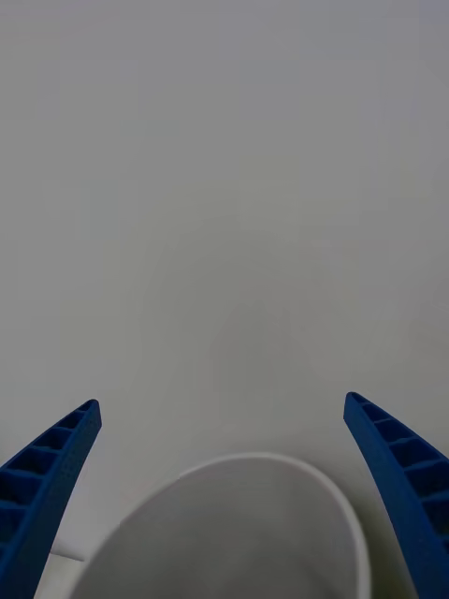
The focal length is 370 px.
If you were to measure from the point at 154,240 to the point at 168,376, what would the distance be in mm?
127

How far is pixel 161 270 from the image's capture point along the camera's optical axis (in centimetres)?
29.6

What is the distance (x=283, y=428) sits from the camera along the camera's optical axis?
1.000ft

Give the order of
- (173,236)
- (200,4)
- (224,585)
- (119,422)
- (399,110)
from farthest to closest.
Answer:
(119,422) → (224,585) → (173,236) → (200,4) → (399,110)

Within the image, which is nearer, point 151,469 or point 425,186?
point 425,186

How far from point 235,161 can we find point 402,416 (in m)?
0.210

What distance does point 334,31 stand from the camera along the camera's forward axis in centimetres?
19.3

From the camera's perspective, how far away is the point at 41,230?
33.9cm

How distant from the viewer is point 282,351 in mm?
276

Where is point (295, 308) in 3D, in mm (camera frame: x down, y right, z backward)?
(6, 50, -258)

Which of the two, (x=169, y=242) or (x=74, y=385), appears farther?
(x=74, y=385)

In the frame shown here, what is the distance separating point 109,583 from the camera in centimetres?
27.1

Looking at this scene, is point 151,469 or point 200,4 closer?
point 200,4

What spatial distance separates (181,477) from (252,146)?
262mm

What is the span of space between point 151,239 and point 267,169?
0.108m

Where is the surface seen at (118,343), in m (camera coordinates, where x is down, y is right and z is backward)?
(0.041, -0.100, -0.349)

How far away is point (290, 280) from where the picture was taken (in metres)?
0.252

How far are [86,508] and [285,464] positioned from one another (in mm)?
333

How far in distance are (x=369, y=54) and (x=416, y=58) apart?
2.3 centimetres

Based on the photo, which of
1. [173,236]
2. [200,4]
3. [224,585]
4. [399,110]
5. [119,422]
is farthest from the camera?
[119,422]

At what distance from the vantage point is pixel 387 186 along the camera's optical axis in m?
0.210

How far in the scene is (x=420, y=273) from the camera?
0.707ft

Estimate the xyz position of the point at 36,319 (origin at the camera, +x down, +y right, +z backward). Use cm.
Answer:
(2.0, -19.7, -38.6)
